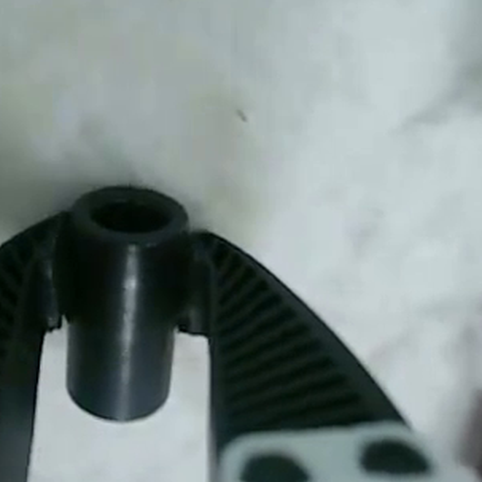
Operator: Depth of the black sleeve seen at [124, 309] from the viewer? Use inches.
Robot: 4.4 in
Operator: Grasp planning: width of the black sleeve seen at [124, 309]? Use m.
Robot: 0.023 m
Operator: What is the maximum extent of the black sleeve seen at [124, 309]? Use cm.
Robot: 4.1 cm
